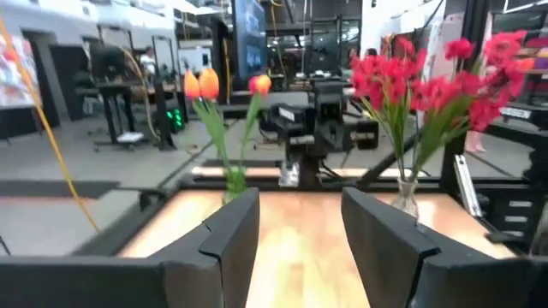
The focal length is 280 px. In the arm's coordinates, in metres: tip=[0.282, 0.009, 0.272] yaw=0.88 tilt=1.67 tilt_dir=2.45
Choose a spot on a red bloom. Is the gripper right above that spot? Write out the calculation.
Red bloom: pixel (459, 48)
Going straight down, the gripper lands: below the picture
Gap right in the picture ≈ 0.266 m
Gap up in the picture ≈ 0.337 m
Picture right, in the arm's axes = (cos(yaw), sin(yaw)) = (cos(0.88), sin(0.88)) = (0.637, 0.771)
Picture up, in the arm's axes = (-sin(yaw), cos(yaw)) = (-0.771, 0.637)
Move = gap right * picture right + gap up * picture up = 0.266 * (0.637, 0.771) + 0.337 * (-0.771, 0.637) = (-0.090, 0.420) m
Target = tip + move = (0.282, 0.009) + (-0.090, 0.420) = (0.192, 0.429) m
Length of the move = sqrt((-0.090)^2 + 0.420^2) = 0.430 m
Lined up (within 0.02 m)? 0.430 >= 0.02, so no
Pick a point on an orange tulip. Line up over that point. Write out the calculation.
Orange tulip: pixel (208, 79)
Going straight down, the gripper lands: below the picture
Gap right in the picture ≈ -0.117 m
Gap up in the picture ≈ 0.353 m
Picture right, in the arm's axes = (cos(yaw), sin(yaw)) = (cos(0.88), sin(0.88)) = (0.637, 0.771)
Picture up, in the arm's axes = (-sin(yaw), cos(yaw)) = (-0.771, 0.637)
Move = gap right * picture right + gap up * picture up = -0.117 * (0.637, 0.771) + 0.353 * (-0.771, 0.637) = (-0.347, 0.135) m
Target = tip + move = (0.282, 0.009) + (-0.347, 0.135) = (-0.065, 0.144) m
Length of the move = sqrt((-0.347)^2 + 0.135^2) = 0.372 m
Lined up already (within 0.02 m)? 0.372 >= 0.02, so no
